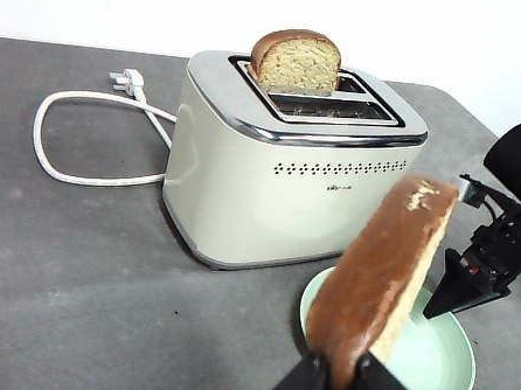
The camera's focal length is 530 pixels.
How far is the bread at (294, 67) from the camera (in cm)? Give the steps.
Real size ≈ 5.9 cm
Endpoints: (293, 93), (297, 30)
Size in pixels = √((297 − 293)² + (93 − 30)²) = 63 px
Distance from the camera = focal length × real size / size in pixels = 530 × 5.9 / 63 = 49.6 cm
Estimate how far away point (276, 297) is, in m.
0.56
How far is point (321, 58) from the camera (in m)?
0.55
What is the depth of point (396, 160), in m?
0.55
